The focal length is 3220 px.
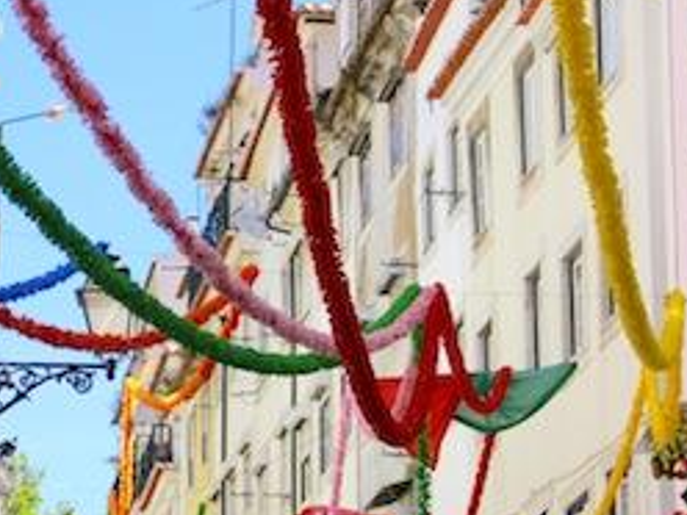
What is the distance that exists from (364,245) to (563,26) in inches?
1447

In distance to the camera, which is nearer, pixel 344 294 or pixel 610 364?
pixel 344 294

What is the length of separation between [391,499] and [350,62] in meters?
9.53

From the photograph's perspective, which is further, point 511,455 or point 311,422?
point 311,422

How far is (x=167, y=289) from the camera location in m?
70.9

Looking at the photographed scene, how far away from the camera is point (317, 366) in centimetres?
1473

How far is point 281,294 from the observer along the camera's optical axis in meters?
54.2

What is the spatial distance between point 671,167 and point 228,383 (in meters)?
32.7

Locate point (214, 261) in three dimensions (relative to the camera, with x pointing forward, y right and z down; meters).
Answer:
(12.75, -0.51, 0.02)

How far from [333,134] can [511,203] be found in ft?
40.8

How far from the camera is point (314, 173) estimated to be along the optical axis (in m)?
10.7

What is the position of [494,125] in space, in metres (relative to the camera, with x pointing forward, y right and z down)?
(37.36, 1.75, -1.52)

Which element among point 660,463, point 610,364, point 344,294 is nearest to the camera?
point 344,294

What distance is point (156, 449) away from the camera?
73594 millimetres

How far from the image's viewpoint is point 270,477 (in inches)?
2185

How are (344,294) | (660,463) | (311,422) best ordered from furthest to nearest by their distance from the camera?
1. (311,422)
2. (660,463)
3. (344,294)

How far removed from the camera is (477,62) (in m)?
37.8

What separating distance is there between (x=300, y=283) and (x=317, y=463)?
342 cm

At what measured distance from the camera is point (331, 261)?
11.3 meters

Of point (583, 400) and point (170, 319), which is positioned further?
point (583, 400)

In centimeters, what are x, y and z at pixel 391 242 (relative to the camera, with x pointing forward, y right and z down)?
(4403, 66, -21)

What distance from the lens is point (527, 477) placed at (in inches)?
1384

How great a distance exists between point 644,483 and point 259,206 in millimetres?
27420
